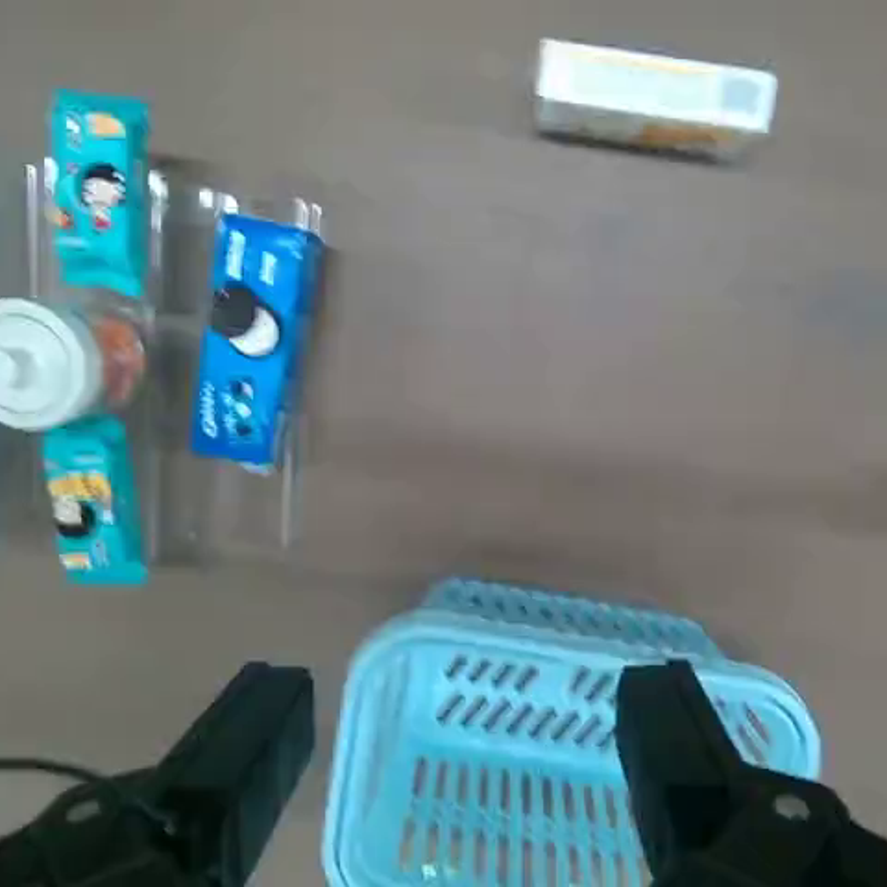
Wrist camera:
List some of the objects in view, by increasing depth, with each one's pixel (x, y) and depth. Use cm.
- teal snack package: [100, 209], 45.7 cm
- white box: [610, 95], 47.8 cm
- teal snack package: [87, 462], 48.8 cm
- blue oreo cookie package: [265, 274], 50.6 cm
- clear plastic tray: [196, 510], 62.4 cm
- light blue plastic basket: [475, 734], 66.9 cm

